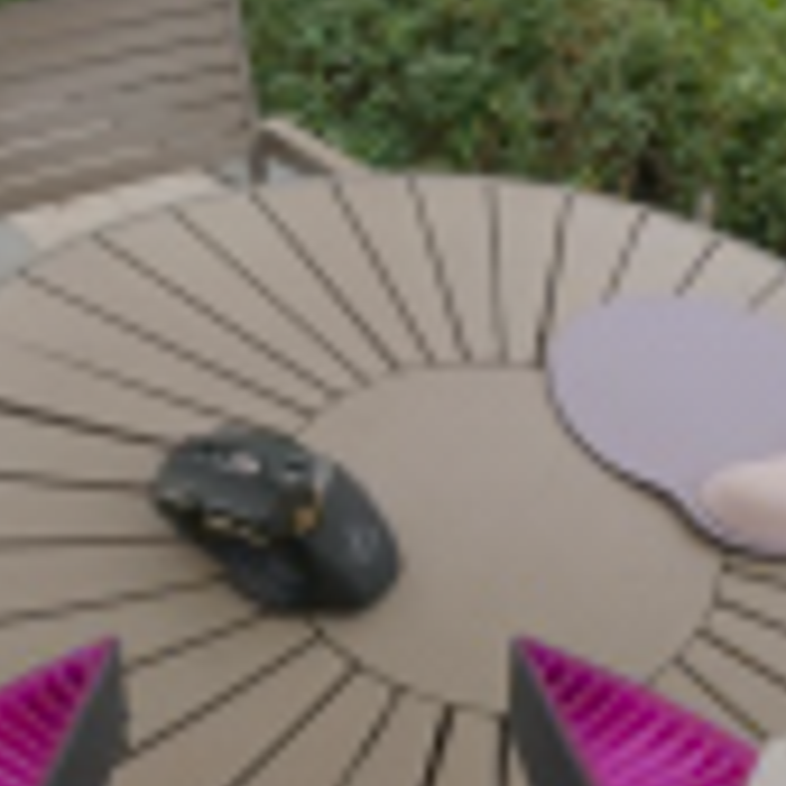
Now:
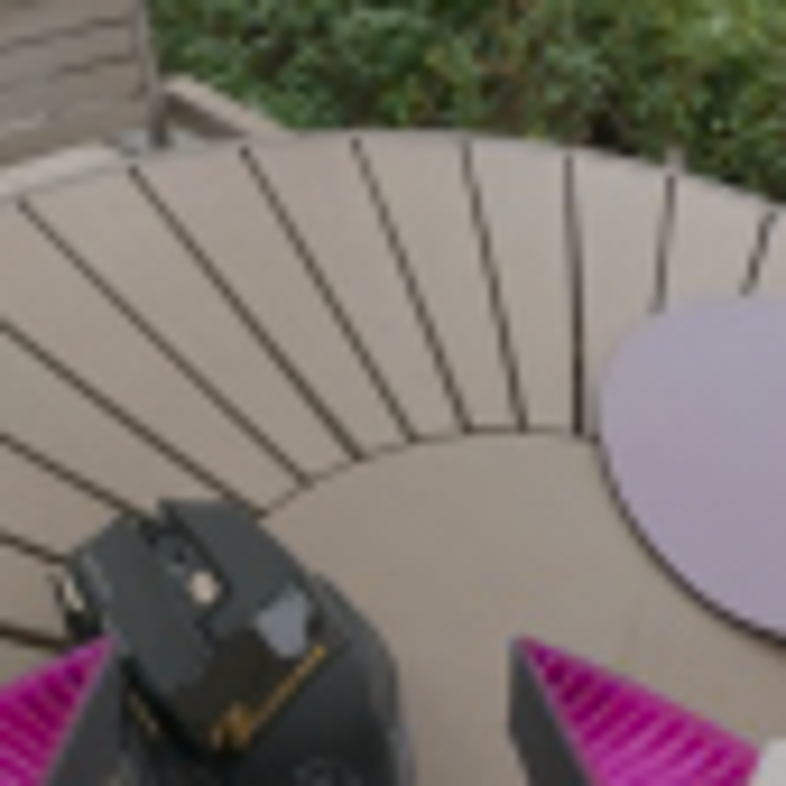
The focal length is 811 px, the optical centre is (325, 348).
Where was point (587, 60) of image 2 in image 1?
[632, 107]
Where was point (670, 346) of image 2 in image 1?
[610, 323]
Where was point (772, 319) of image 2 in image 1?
[692, 310]
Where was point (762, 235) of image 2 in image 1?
[705, 255]
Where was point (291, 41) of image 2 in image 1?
[367, 80]
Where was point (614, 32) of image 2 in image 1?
[658, 83]
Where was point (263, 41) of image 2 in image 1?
[343, 79]
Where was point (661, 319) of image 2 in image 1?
[610, 305]
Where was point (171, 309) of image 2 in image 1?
[283, 285]
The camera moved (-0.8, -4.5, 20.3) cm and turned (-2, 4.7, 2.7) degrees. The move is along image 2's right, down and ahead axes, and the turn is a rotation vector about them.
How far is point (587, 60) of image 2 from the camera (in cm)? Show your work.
In image 1: (632, 107)
Lens distortion: too large to triangulate
Depth by eye ~ 163.0 cm
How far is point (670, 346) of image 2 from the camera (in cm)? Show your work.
In image 1: (610, 323)
Lens distortion: too large to triangulate
Depth by eye ~ 35.8 cm
